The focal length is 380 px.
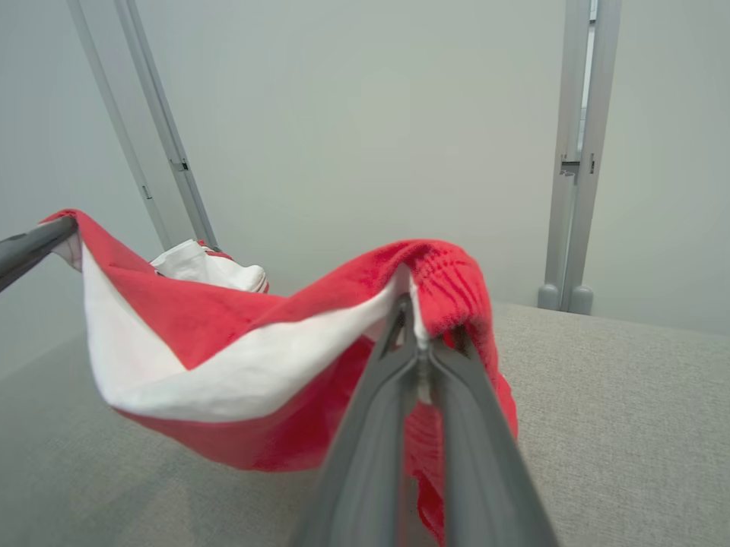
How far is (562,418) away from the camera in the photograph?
0.980ft

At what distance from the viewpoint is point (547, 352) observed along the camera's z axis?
14.86 inches

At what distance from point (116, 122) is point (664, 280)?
48.89 inches

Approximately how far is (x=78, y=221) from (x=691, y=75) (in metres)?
0.74

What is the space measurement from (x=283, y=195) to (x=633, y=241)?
785mm

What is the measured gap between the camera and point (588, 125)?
582 mm

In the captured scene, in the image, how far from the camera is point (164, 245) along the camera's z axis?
1.08 metres

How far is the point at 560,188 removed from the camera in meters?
0.64

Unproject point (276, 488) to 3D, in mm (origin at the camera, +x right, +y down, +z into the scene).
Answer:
(-67, 165, 294)

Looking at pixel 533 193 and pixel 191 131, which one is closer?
pixel 533 193

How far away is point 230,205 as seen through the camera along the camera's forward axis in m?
1.09

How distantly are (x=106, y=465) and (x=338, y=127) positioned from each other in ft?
2.26

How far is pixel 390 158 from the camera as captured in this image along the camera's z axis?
78.3 centimetres

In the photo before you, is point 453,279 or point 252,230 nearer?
point 453,279

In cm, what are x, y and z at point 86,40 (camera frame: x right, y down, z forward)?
(-61.8, -51.9, 87.4)

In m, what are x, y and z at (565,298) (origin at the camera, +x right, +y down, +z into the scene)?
(0.415, 0.054, 0.734)

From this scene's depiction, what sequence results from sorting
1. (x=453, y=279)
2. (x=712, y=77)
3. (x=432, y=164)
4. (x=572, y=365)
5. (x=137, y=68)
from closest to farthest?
(x=453, y=279), (x=572, y=365), (x=712, y=77), (x=432, y=164), (x=137, y=68)

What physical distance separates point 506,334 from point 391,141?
0.50m

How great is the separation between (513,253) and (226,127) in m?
0.75

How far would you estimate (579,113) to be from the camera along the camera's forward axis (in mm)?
581

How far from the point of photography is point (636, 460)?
256 millimetres

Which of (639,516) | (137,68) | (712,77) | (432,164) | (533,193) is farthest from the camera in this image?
(137,68)

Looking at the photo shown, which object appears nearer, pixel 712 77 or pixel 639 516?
pixel 639 516
